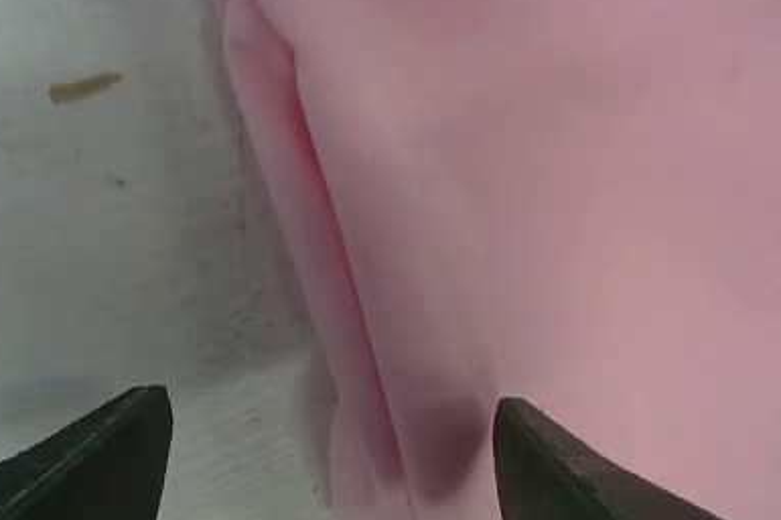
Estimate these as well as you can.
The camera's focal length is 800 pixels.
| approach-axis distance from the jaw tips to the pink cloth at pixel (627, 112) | 0.053 metres. |
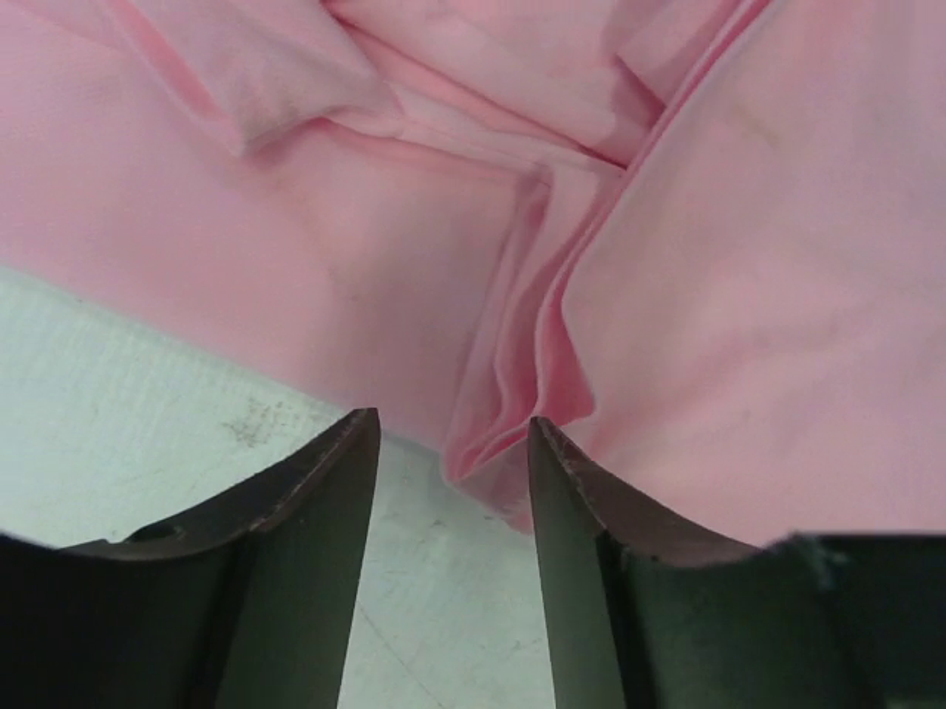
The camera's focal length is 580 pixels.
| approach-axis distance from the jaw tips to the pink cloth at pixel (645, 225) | 0.051 metres. |
